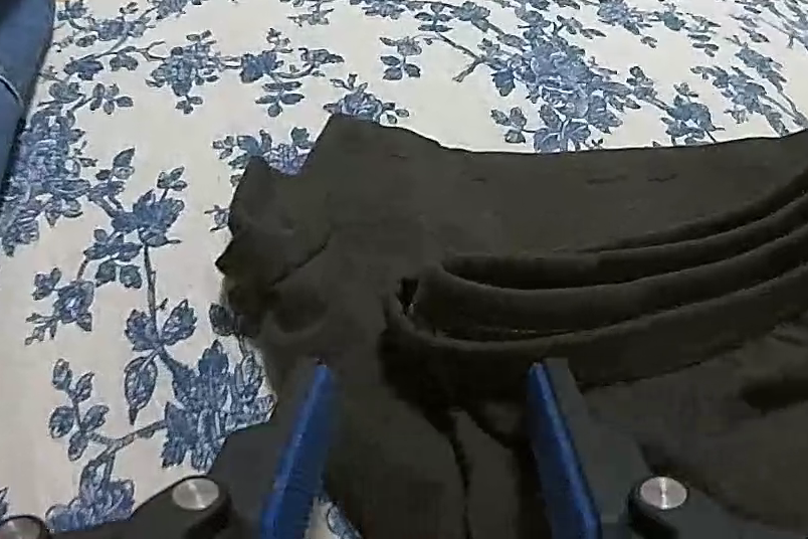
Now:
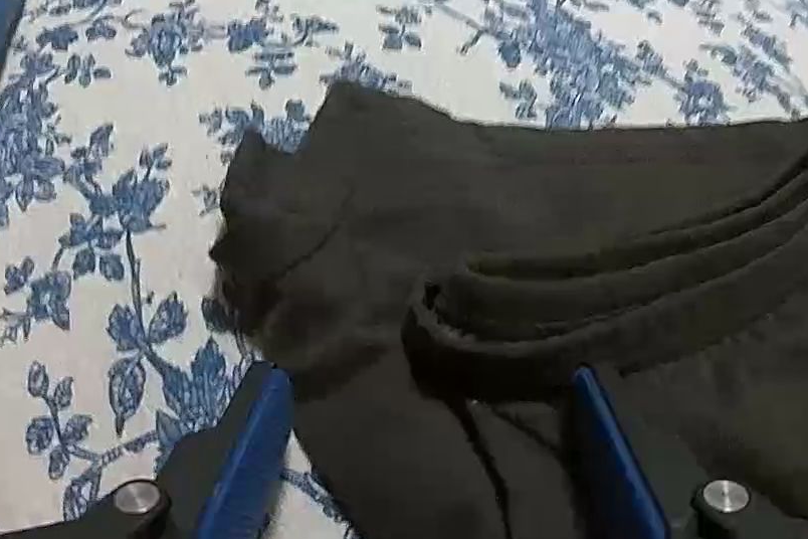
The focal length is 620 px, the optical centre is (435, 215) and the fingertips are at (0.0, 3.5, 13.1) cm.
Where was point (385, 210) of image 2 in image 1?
[375, 226]
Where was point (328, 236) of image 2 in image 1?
[322, 249]
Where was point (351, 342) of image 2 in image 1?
[337, 341]
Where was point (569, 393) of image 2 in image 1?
[525, 388]
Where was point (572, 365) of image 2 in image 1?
[530, 362]
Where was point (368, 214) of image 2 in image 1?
[359, 230]
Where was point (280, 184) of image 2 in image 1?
[283, 204]
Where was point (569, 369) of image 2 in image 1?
[527, 365]
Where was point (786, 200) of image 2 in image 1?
[786, 219]
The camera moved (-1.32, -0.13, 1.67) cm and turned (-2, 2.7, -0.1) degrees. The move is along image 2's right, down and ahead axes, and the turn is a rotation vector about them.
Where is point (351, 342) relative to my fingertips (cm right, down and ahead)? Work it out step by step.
In image 1: (337, 341)
Lens distortion: small
With the camera's turn undone = (337, 341) rotated by (2, -2.7, 0.1) degrees = (307, 319)
Shift in x = 307 − 351 = -44 px
Pixels from centre = 307 − 435 = -128 px
Depth = (focal length × move right − pixels from centre × move ahead) ÷ shift = (620 × (-1.32) − (-128) × 1.67) ÷ (-44) = (-818.4 − (-213.76)) ÷ (-44) = -604.64 ÷ (-44) = 13.7 cm
Right of the camera = (x − centre x) × depth ÷ focal length = (351 − 435) × 13.7 ÷ 620 = -1.9 cm
Down from the camera = (y − centre y) × depth ÷ focal length = (342 − 215) × 13.7 ÷ 620 = 2.8 cm
From the fingertips = (right, down, depth) − fingertips = (-1.9, 2.8, 13.7) − (0.0, 3.5, 13.1) = (-1.9, -0.7, 0.6) cm
Between the fingers? maybe
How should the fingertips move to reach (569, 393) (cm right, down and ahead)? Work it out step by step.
In image 1: (525, 388)
Lens distortion: small
With the camera's turn undone = (525, 388) rotated by (2, -2.7, 0.1) degrees = (494, 364)
Shift in x = 494 − 569 = -75 px
Pixels from centre = 494 − 435 = 59 px
Depth = (focal length × move right − pixels from centre × move ahead) ÷ shift = (620 × (-1.32) − 59 × 1.67) ÷ (-75) = (-818.4 − 98.53) ÷ (-75) = -916.93 ÷ (-75) = 12.2 cm
Right of the camera ≈ 2.8 cm
Down from the camera ≈ 3.7 cm
From the fingertips = (right, down, depth) − fingertips = (2.8, 3.7, 12.2) − (0.0, 3.5, 13.1) = (2.8, 0.2, -0.9) cm
Between the fingers? maybe
